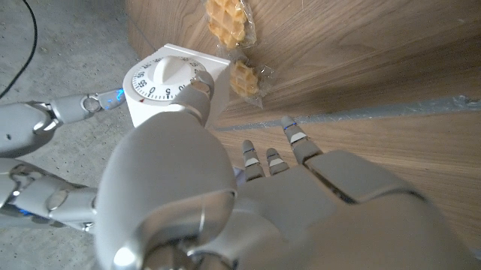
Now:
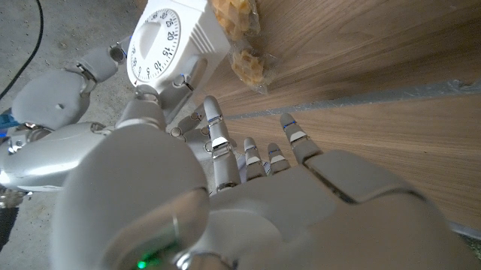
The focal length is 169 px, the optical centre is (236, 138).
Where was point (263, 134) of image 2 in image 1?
[256, 147]
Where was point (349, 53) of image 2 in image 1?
[349, 66]
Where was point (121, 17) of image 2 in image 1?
[110, 25]
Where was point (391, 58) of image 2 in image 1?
[393, 71]
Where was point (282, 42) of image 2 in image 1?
[279, 53]
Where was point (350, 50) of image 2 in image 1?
[350, 63]
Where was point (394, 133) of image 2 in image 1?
[394, 148]
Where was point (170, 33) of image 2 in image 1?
moved
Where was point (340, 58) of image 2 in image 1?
[340, 70]
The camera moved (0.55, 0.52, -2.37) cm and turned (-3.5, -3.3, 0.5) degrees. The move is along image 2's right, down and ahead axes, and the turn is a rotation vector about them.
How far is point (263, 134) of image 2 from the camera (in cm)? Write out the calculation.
In image 1: (256, 147)
Lens distortion: small
With the camera's turn undone = (256, 147) rotated by (3.5, 3.3, -0.5) degrees = (266, 136)
Disparity in x = 266 − 263 = 3 px, too small to triangulate
Depth ≈ 60.0 cm
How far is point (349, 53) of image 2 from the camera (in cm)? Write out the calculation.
In image 1: (349, 66)
Lens distortion: small, but non-square pixels can throw off triangulation
Depth ≈ 23.3 cm
